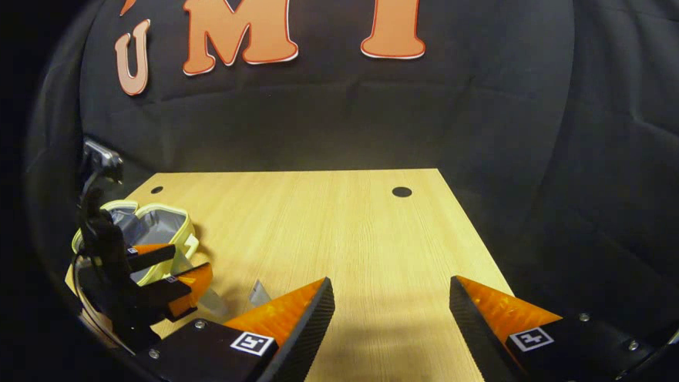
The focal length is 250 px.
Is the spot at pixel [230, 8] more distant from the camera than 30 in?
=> no
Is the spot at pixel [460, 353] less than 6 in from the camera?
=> no
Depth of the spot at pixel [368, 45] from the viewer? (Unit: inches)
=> 21 in
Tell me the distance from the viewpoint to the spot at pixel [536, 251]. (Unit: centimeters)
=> 65 cm
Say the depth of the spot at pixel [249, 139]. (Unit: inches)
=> 29 in
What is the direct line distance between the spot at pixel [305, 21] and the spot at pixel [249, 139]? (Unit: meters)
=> 0.43 m
